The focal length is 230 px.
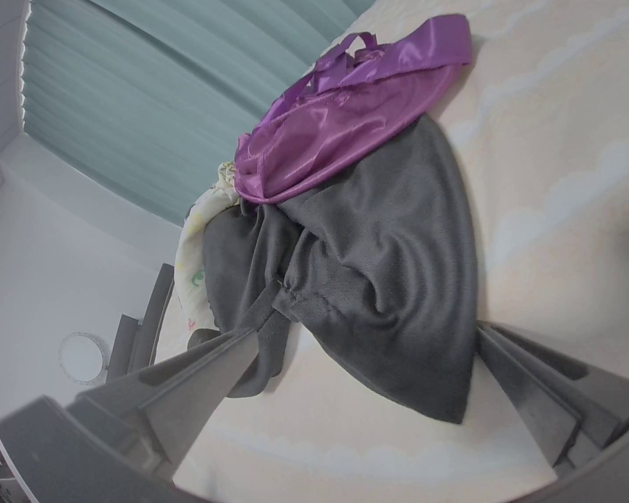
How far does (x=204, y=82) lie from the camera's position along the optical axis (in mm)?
1196

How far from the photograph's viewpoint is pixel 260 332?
158mm

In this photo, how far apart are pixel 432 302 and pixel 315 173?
0.373ft

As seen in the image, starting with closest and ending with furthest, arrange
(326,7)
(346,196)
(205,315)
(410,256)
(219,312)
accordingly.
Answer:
(410,256)
(346,196)
(219,312)
(205,315)
(326,7)

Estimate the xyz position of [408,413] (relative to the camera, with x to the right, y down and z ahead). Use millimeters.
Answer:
(36, 69, 82)

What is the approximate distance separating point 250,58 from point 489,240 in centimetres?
157.7

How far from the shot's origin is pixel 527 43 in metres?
0.067

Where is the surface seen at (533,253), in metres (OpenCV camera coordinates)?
(0.078, 0.004, 0.060)

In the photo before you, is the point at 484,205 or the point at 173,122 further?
the point at 173,122

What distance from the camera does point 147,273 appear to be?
229.3 cm

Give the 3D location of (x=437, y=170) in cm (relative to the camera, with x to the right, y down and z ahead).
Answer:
(6.3, -4.1, 10.1)

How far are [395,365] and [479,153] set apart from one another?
0.360ft

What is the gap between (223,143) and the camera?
159.0 cm

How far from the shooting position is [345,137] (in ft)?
0.461

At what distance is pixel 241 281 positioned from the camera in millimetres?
182

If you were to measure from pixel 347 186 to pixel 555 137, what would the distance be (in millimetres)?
123

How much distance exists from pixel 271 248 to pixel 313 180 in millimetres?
64

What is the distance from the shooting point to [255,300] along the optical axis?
0.175m

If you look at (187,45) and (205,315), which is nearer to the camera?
(205,315)

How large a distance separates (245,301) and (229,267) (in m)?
0.036

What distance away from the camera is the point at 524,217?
0.065m

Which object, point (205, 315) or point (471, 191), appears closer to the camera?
point (471, 191)

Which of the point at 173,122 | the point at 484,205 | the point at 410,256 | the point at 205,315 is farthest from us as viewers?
the point at 173,122
